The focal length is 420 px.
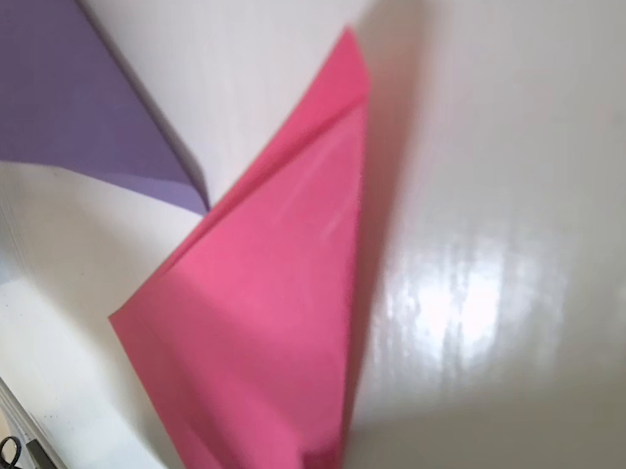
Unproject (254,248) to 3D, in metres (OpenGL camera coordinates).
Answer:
(-0.011, -0.003, -0.076)

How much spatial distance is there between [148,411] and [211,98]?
0.442ft

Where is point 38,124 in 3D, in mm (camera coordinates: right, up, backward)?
(-57, 21, -87)

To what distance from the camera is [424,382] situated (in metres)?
0.06

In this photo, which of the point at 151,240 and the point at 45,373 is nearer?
the point at 151,240

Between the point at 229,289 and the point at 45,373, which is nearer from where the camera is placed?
the point at 229,289

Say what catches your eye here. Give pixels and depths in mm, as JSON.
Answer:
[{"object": "paper", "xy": [264, 306], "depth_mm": 81}]

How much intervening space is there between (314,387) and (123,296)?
0.280 ft

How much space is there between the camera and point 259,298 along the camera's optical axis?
8.1cm

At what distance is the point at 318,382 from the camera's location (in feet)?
0.25

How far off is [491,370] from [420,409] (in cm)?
1.4

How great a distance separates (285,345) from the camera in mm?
81

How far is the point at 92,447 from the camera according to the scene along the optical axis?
0.26m

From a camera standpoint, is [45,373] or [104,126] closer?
[104,126]

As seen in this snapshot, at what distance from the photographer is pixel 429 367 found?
5.9 centimetres

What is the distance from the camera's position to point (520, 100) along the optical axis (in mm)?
42

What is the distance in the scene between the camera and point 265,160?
0.222 ft

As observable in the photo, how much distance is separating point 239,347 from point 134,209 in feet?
0.14
